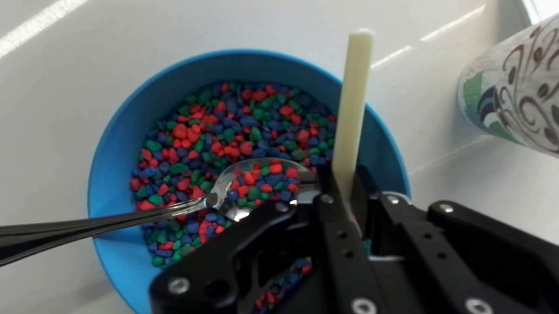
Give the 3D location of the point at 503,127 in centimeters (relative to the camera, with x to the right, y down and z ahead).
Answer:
(12.1, -1.7, 17.6)

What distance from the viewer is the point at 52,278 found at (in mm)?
264

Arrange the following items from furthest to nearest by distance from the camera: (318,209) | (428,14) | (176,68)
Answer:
(428,14) → (176,68) → (318,209)

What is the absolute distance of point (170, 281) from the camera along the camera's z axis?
0.276 ft

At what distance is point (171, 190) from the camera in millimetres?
205

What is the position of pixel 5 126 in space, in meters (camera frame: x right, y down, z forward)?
(-0.213, -0.024, 0.247)

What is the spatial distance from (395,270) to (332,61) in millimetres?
166

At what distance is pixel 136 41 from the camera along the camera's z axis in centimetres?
23.0

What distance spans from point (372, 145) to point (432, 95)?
0.077m

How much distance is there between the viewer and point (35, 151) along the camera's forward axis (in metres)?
0.248

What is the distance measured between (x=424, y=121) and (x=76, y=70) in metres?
0.255

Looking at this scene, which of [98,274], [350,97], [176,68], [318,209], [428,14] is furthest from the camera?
[98,274]

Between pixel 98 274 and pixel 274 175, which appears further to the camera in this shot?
pixel 98 274

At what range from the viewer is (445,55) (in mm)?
219

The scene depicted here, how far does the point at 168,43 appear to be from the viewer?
0.229 m

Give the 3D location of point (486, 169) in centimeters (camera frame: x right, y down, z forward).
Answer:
(14.5, 0.8, 22.7)

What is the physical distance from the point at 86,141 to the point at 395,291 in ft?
0.804

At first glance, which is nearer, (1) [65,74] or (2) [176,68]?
(2) [176,68]

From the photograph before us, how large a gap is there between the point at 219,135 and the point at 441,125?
15.4cm

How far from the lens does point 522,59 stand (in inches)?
5.91

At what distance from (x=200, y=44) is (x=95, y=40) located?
7.7 cm

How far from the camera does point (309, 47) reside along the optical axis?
0.735ft

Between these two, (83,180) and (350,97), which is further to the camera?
(83,180)
